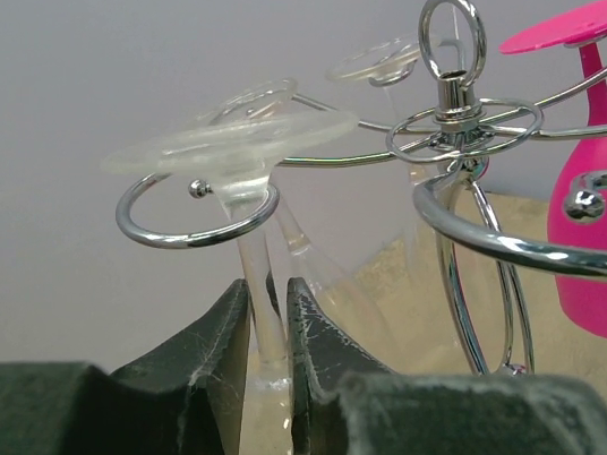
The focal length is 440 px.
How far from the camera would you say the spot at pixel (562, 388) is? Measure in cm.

Somewhere near 3.4 centimeters.

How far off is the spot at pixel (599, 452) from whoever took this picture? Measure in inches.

The camera is 1.2 inches from the spot at pixel (599, 452).

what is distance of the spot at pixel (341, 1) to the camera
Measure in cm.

About 58.2 centimeters from the camera.

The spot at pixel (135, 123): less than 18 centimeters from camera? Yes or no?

no

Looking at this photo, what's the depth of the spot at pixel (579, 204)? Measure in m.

Maybe 0.073 meters.

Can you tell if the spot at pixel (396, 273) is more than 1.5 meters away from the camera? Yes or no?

no

